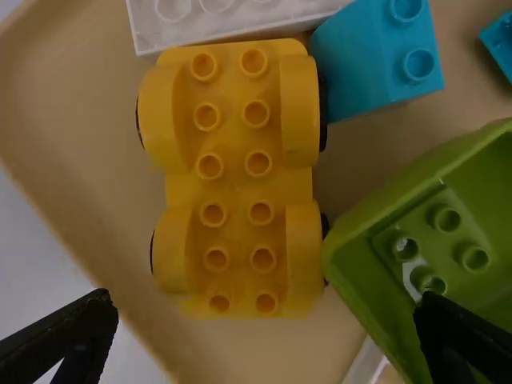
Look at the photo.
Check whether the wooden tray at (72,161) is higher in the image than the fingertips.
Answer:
Yes.
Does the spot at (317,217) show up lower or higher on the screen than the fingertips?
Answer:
Higher.
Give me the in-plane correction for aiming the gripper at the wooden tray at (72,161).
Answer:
Left: 0.082 meters and up: 0.027 meters.
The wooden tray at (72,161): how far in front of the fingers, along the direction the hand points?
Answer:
0.056 meters.
